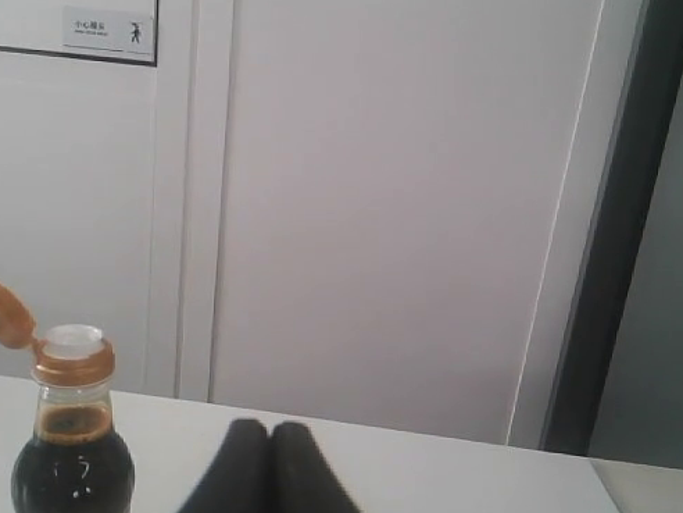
(1) the move, not forward, that aims the claw at the bottle at pixel (x=75, y=508) (cm)? Roughly is fine.
Solution: 10 cm left; 16 cm down
(2) What distance separates the bottle at pixel (x=75, y=508) from the camera (cm)? Roughly is fine.
Solution: Around 36 cm
